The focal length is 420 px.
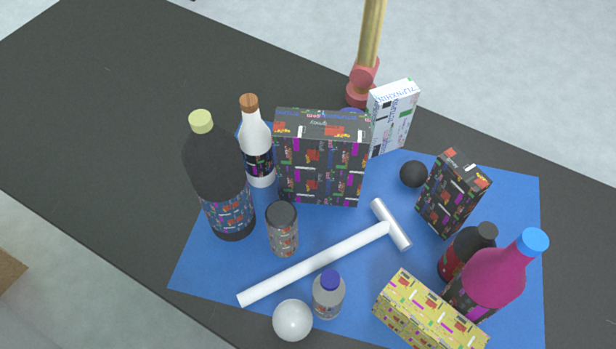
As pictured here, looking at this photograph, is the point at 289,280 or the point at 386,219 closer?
the point at 289,280

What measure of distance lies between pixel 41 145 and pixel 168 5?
524mm

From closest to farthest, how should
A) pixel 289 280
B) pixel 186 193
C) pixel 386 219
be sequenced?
1. pixel 289 280
2. pixel 386 219
3. pixel 186 193

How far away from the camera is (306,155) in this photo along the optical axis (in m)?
0.71

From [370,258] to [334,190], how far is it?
14.3 centimetres

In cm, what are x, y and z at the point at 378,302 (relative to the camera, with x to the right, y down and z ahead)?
(11.3, 20.5, 67.7)

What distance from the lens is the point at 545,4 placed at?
2.38 m

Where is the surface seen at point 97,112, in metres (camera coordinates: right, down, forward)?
(-0.486, -0.144, 0.979)

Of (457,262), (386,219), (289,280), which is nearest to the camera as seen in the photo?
(457,262)

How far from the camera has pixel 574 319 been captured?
0.73 m

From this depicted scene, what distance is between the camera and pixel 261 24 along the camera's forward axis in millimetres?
2286

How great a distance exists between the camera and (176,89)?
101.7 centimetres

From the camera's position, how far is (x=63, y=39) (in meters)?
1.11

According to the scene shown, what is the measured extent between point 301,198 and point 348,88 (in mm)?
300

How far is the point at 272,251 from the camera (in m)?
0.79

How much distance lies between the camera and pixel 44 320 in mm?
1450

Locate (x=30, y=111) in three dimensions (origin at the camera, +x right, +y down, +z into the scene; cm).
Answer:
(-64.3, -14.5, 97.9)

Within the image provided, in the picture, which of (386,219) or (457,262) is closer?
(457,262)

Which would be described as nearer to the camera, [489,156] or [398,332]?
[398,332]

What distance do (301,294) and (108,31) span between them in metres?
0.87

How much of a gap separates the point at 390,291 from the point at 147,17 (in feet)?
3.21

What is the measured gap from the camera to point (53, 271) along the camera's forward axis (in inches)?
60.75

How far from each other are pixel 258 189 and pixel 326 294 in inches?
12.03
